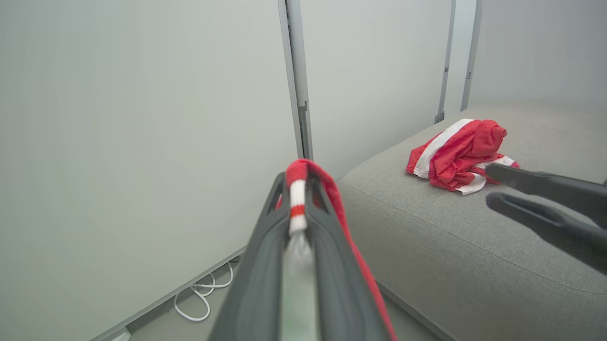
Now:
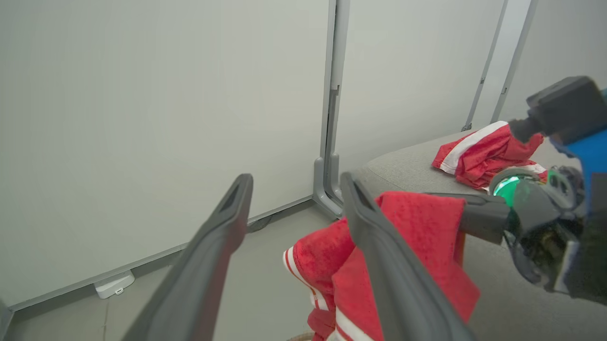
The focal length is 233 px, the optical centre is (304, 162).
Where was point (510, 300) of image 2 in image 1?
[499, 302]
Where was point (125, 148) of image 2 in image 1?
[92, 207]
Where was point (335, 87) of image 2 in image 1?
[303, 103]
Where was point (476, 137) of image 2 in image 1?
[443, 139]
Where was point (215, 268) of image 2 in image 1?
on the gripper
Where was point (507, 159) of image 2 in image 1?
[475, 157]
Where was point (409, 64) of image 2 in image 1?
[371, 67]
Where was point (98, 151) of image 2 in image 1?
[64, 216]
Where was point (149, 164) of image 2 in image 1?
[121, 217]
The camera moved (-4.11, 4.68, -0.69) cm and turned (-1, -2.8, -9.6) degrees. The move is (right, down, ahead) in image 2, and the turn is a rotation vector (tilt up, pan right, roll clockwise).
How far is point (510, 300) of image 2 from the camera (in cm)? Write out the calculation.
Same point in image 1: (499, 302)
Lens distortion: too large to triangulate
Estimated depth ≈ 34.8 cm
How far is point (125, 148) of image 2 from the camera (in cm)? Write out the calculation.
Same point in image 1: (92, 207)
Lens distortion: too large to triangulate
Estimated depth ≈ 53.5 cm
